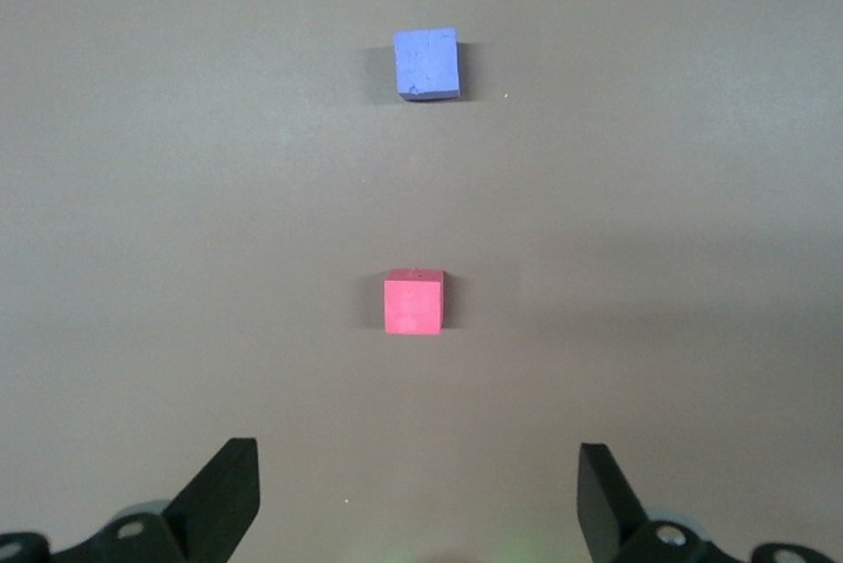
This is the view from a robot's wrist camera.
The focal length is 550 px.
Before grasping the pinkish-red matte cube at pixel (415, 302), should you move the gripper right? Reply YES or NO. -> NO.
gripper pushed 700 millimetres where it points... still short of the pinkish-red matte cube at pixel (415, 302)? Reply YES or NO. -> NO.
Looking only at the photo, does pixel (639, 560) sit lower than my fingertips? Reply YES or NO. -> YES.
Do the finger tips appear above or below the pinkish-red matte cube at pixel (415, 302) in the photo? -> Below.
